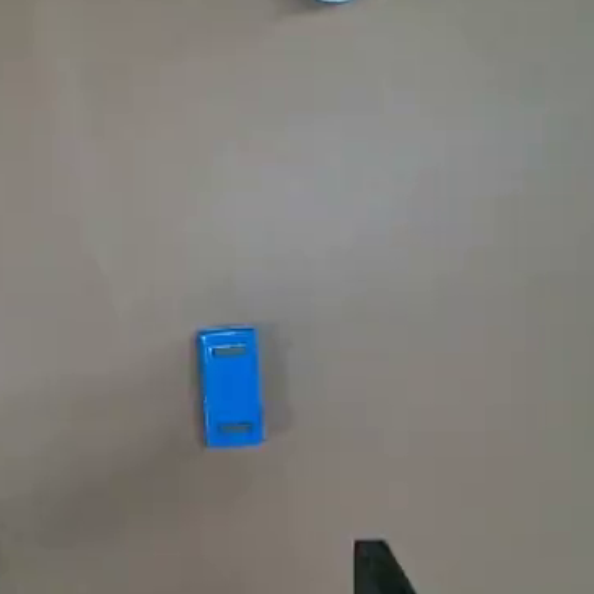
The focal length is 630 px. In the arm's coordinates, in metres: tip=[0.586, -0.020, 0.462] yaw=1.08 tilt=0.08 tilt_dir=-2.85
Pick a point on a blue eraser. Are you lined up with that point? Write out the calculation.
Blue eraser: pixel (230, 371)
Going straight down, the gripper lands at: (226, 356)
Gap right in the image ≈ 0.003 m
Gap up in the image ≈ -0.014 m
Image right, in the arm's axes = (cos(yaw), sin(yaw)) = (cos(1.08), sin(1.08)) = (0.471, 0.882)
Image up, in the arm's axes = (-sin(yaw), cos(yaw)) = (-0.882, 0.471)
Move = gap right × image right + gap up × image up = 0.003 × (0.471, 0.882) + (-0.014) × (-0.882, 0.471) = (0.014, -0.004) m
Goal = tip + move = (0.586, -0.020) + (0.014, -0.004) = (0.600, -0.024) m
Length of the move = √(0.014² + (-0.004)²) = 0.015 m
Lined up (within 0.02 m)? 0.015 < 0.02, so yes
